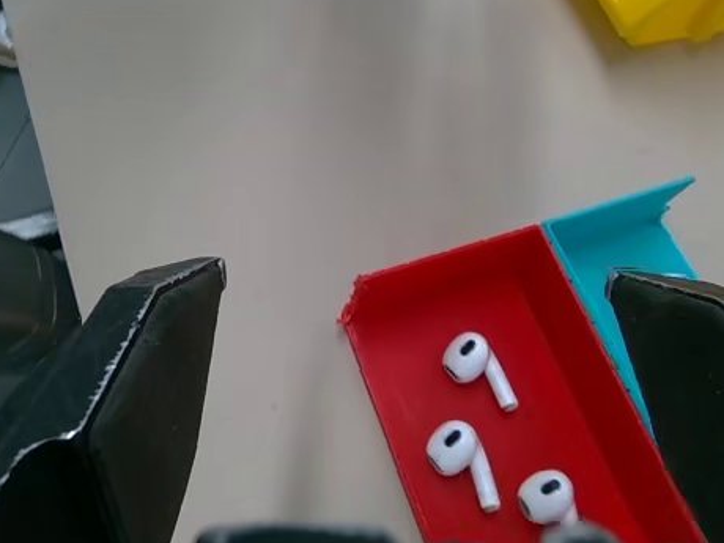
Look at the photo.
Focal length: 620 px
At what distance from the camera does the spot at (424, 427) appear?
About 0.215 m from the camera.
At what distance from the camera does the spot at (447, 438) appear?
About 0.206 m from the camera.
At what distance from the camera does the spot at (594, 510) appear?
About 0.208 m from the camera.
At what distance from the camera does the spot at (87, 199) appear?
About 0.234 m from the camera.
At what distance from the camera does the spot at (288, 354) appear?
About 0.220 m from the camera.
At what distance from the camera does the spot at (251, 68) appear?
About 0.268 m from the camera.
